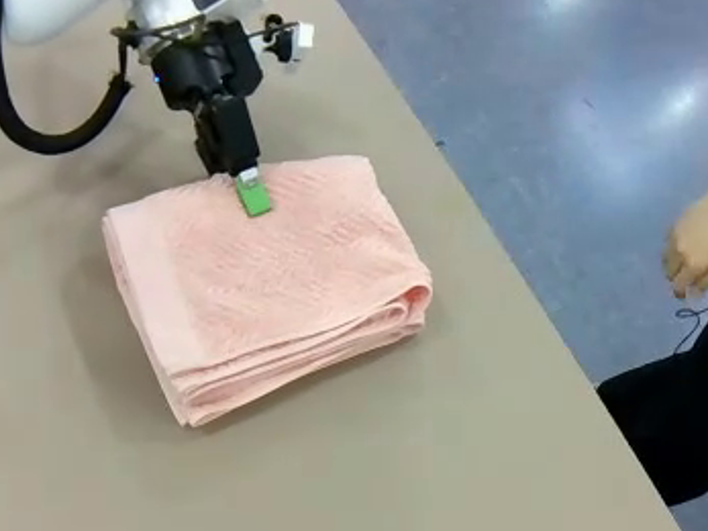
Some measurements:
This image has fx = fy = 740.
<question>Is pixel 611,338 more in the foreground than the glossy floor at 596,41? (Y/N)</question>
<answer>Y</answer>
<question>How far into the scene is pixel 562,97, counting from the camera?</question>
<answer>About 7.5 feet</answer>
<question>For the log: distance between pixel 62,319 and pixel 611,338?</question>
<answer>About 5.0 feet</answer>
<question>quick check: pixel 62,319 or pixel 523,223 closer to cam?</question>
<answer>Pixel 62,319</answer>
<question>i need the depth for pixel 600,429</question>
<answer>About 2.2 feet</answer>
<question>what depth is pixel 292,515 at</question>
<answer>About 1.9 feet</answer>
